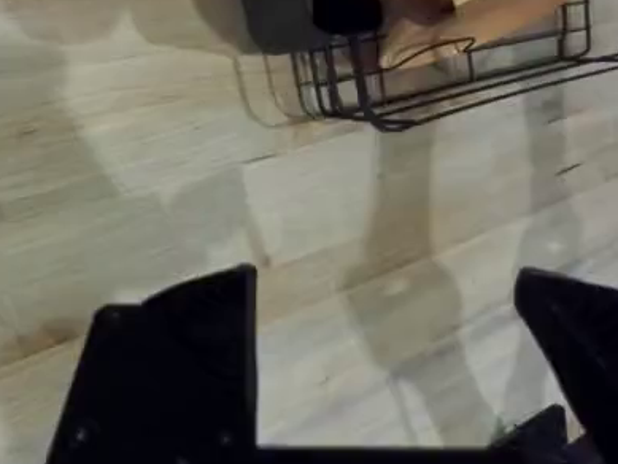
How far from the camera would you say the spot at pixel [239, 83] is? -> 0.449 meters.
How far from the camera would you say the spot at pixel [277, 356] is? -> 0.492 meters.
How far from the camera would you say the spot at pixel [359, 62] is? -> 0.396 meters.
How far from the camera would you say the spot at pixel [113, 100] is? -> 0.397 meters.
